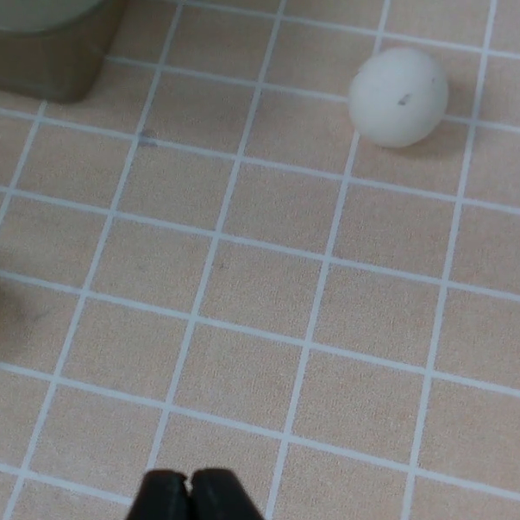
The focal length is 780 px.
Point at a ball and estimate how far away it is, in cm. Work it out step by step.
Position in the image: (401, 84)
Edge pixels: (356, 74), (440, 121)
Apparent size = √((440 - 356)² + (121 - 74)²) = 96 px
Actual size ≈ 3.9 cm
Depth = focal length · actual size / apparent size = 780 · 3.9 / 96 = 31.7 cm
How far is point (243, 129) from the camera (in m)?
0.352
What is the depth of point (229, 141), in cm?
35.0
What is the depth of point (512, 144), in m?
0.338
